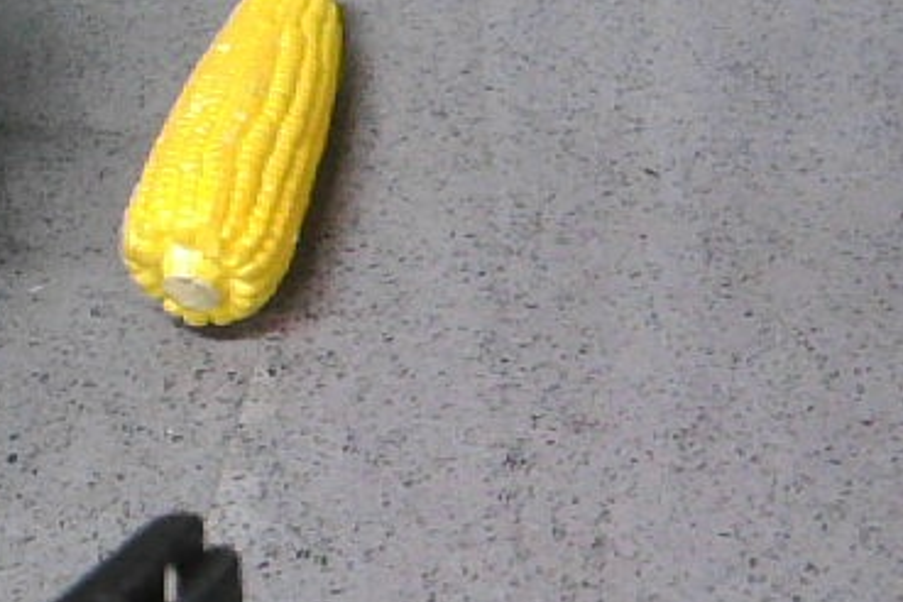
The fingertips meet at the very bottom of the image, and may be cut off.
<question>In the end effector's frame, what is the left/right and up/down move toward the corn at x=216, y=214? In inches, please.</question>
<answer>Move the gripper 4.1 in to the left and 1.7 in down.</answer>
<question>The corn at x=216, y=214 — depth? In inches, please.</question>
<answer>Roughly 14.2 in from the viewpoint.</answer>
